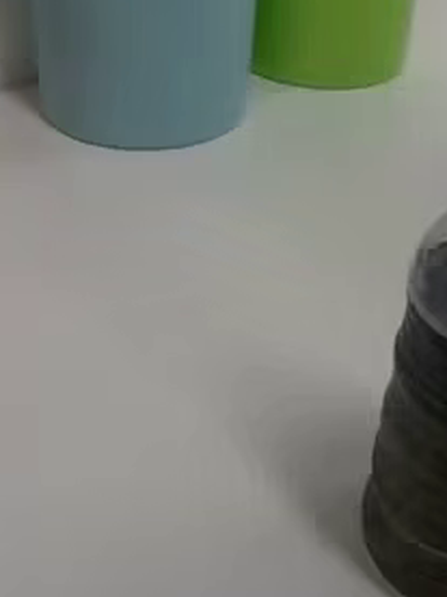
> From the camera, how far is pixel 223,293?
Around 448 mm.
> Distance of pixel 132,422 from camera < 810 mm? Write 1 for yes and 0 for no.
1
> Which one's further back, pixel 115,232 or pixel 9,500?
Pixel 115,232.
> which one is more distant pixel 255,582 or pixel 264,308
Pixel 264,308.
> How far away from the viewer does pixel 281,280 sit?
Around 458 mm.
> Measure how far pixel 132,422 and pixel 255,582 are from each other.
Around 91 mm.
> how far pixel 115,232 from pixel 264,308
Around 105 mm.
